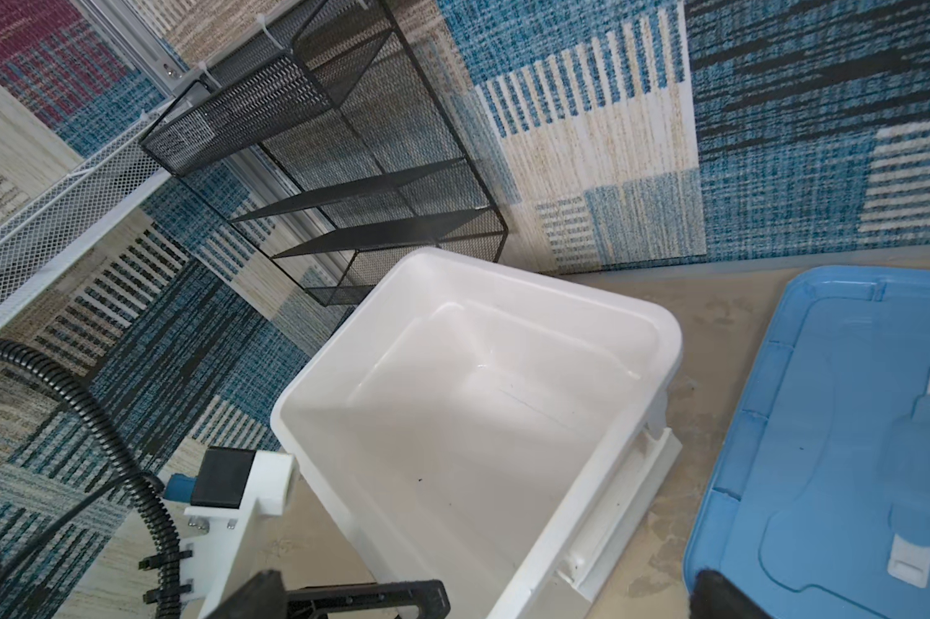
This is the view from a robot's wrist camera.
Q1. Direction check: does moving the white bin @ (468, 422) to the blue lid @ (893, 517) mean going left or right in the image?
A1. right

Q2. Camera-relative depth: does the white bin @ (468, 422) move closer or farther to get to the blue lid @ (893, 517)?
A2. closer

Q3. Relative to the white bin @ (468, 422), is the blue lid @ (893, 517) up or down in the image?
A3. down

